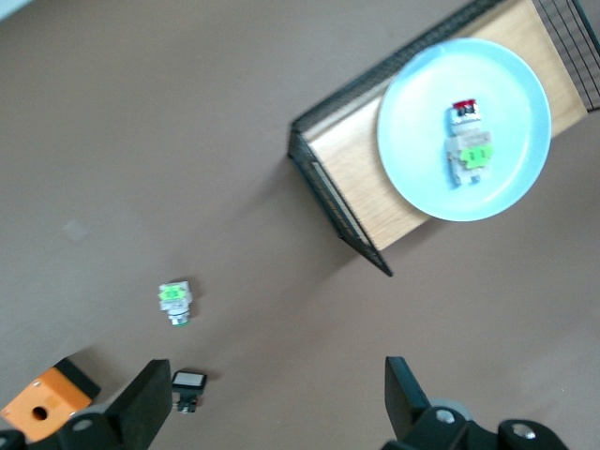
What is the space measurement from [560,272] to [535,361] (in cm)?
15.6

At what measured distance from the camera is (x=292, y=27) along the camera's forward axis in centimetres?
51.9

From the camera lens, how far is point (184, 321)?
539 mm

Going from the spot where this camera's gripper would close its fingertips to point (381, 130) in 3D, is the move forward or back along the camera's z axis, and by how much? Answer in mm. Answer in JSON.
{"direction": "forward", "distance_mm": 203}

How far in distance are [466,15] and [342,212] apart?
0.235 meters

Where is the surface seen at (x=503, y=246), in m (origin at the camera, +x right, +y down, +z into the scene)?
(0.323, 0.027, 0.580)

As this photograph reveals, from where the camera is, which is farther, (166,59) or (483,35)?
(166,59)

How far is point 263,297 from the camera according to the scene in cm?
56.4

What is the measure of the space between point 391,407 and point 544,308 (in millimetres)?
591

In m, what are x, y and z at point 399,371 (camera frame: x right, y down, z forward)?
(0.036, 0.053, 0.134)

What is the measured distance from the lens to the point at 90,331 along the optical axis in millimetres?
551

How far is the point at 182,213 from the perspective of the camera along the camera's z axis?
54.0cm

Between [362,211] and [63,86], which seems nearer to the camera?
[362,211]

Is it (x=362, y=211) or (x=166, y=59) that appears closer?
(x=362, y=211)

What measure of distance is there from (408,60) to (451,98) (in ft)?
0.205

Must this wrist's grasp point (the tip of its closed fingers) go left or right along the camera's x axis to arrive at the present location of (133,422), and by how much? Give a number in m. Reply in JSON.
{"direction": "left", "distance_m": 0.044}

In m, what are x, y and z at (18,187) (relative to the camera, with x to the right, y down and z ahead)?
(-0.410, -0.061, 0.519)

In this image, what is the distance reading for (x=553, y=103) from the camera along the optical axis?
395mm

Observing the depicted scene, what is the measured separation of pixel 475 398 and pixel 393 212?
0.421 meters

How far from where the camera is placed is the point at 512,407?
24.25 inches

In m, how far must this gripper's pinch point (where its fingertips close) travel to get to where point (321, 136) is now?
0.270

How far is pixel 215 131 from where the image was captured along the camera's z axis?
1.735 feet

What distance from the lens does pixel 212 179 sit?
1.761 feet

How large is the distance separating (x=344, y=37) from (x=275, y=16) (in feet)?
0.341

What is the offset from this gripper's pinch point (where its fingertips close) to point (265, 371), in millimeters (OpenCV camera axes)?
(-49, 166, 414)
